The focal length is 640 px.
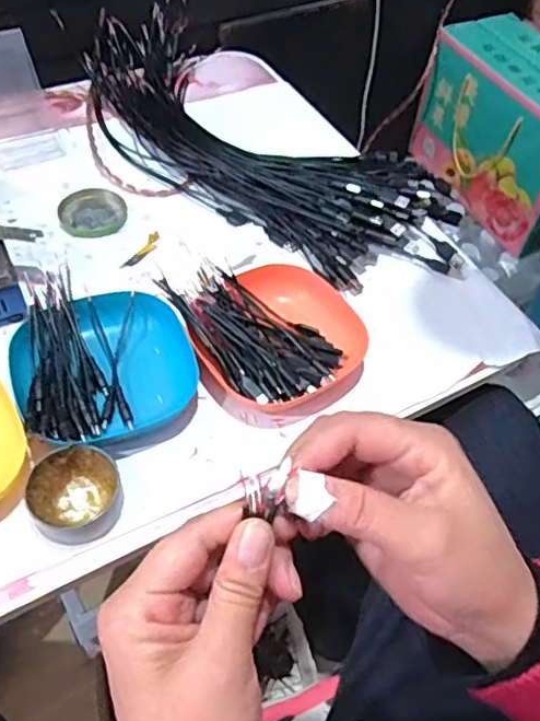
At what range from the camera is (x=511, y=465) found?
21.78 inches

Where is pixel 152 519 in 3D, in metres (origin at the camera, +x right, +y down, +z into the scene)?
(-0.085, 0.114, 0.468)

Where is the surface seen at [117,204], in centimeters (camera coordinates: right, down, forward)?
(-15.7, -16.2, 66.7)

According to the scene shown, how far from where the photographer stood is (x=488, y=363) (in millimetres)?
575

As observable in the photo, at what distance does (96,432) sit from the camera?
1.628ft

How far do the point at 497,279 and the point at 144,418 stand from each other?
0.756 meters

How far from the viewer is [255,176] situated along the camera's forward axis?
0.684m

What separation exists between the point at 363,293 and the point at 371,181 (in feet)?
0.434

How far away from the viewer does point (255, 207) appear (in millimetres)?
667

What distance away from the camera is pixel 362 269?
0.631 metres

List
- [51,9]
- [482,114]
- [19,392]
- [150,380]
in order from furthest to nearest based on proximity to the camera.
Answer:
[482,114]
[51,9]
[150,380]
[19,392]

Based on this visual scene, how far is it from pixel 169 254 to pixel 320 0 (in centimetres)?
51.4

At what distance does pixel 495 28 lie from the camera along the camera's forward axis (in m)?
1.058

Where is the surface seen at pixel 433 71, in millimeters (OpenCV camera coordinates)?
(279, -492, 1088)

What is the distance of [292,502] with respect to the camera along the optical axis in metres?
0.264

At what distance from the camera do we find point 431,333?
1.970ft

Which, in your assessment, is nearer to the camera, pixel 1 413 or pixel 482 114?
pixel 1 413

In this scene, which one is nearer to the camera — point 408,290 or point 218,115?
point 408,290

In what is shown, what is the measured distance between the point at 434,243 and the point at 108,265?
32.6 cm

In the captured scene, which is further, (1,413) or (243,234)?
(243,234)

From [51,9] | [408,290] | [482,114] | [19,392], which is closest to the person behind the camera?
[19,392]

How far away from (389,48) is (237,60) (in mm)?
307

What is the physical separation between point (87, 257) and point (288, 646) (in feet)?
1.948
